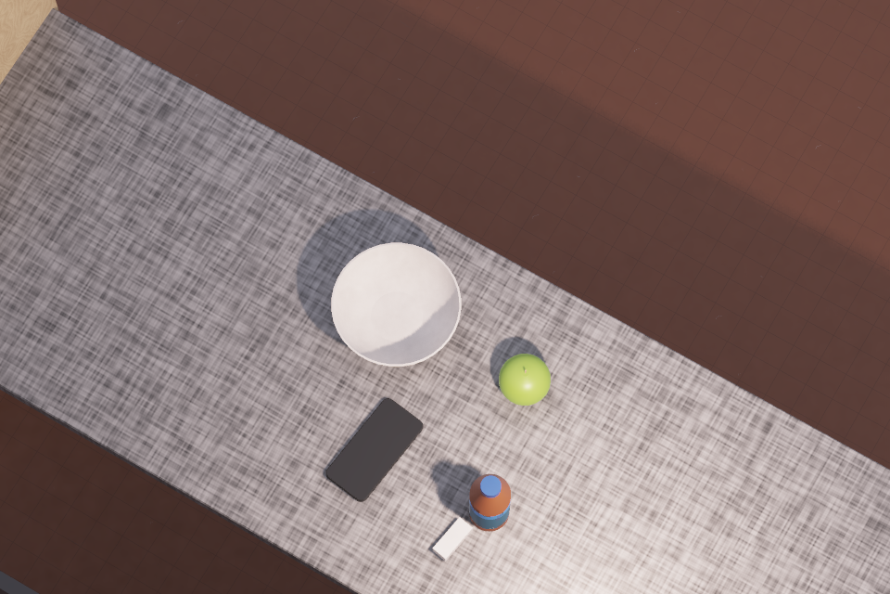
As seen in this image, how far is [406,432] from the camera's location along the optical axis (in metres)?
4.249

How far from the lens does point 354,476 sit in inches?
166.42

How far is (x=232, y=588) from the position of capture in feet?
16.075

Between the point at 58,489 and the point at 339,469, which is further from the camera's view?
the point at 58,489

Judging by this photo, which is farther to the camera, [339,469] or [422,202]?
[422,202]

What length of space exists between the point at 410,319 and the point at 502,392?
188mm

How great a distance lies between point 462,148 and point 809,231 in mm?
649

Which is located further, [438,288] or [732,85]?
[732,85]

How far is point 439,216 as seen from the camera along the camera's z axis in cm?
511.8

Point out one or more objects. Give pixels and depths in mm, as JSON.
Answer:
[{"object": "block", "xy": [452, 538], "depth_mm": 4189}, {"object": "bowl", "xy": [396, 304], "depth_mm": 4317}]

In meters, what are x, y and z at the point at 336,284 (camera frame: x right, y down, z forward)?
(-0.164, -0.019, 4.264)

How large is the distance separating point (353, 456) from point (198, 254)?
0.403m

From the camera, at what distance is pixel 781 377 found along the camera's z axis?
502.2 cm

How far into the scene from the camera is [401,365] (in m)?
4.224

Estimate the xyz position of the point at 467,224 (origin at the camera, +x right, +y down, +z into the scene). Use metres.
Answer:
(0.041, -0.132, 5.113)

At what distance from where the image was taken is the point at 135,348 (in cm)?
429.9

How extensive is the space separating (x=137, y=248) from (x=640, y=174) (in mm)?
1157

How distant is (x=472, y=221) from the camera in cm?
511.5
